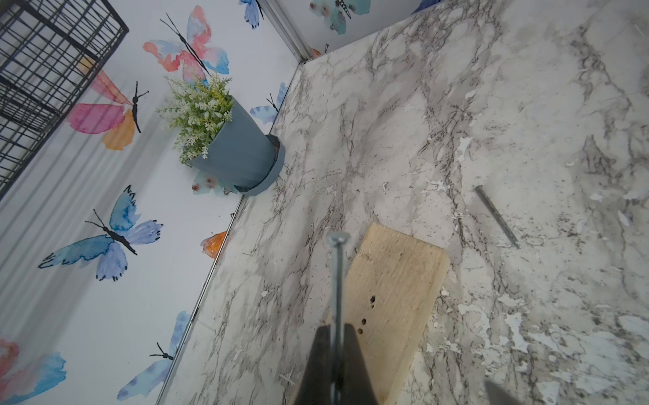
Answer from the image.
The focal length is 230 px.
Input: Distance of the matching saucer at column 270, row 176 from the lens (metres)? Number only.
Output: 0.43
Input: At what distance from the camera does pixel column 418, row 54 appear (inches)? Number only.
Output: 15
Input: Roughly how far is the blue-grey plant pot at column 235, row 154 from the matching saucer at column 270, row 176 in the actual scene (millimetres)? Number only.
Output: 73
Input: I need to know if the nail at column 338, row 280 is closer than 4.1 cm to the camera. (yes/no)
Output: No.
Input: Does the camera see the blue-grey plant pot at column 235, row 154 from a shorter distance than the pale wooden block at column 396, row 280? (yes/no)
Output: No.
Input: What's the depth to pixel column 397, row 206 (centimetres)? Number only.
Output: 29
